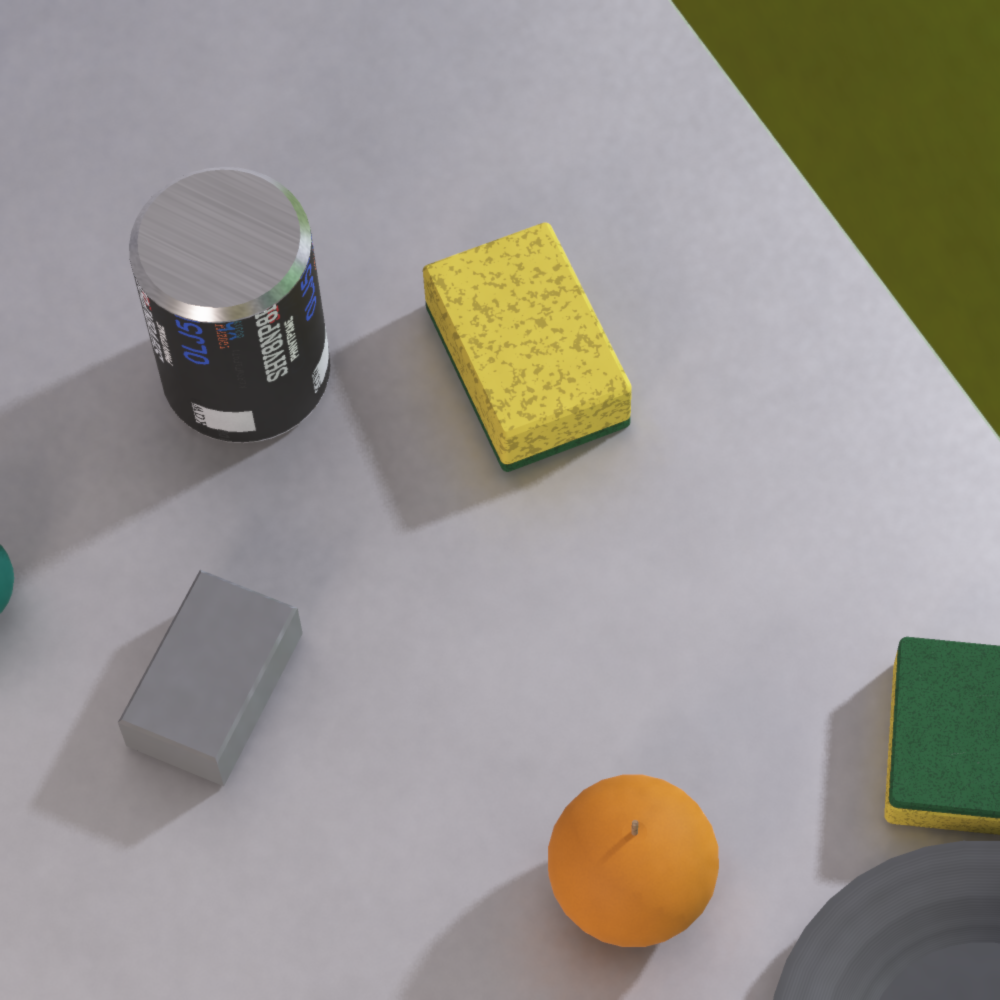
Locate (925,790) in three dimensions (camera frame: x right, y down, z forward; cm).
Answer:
(16.8, 11.5, 113.0)

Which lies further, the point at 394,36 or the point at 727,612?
the point at 394,36

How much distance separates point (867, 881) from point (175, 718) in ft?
0.93

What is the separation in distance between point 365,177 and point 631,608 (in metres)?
0.25

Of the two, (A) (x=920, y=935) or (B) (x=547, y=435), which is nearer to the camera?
(A) (x=920, y=935)

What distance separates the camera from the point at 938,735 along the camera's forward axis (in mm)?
1141

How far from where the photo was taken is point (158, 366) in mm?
1216

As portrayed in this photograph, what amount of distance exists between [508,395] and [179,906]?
0.25m

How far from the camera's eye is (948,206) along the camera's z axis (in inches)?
73.08

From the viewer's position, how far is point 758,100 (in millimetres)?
2072

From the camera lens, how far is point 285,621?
1167 mm

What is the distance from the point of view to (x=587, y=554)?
1.21 meters

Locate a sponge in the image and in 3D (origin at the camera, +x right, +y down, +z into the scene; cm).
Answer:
(527, 346), at (1.2, -6.5, 121.7)

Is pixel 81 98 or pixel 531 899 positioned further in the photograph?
pixel 81 98

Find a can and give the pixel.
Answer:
[232,303]

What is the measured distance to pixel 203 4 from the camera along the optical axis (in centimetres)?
134.5

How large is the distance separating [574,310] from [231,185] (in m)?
0.16

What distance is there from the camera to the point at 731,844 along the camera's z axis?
3.765 ft

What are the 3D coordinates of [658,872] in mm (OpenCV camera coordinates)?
(60, 141, 1082)
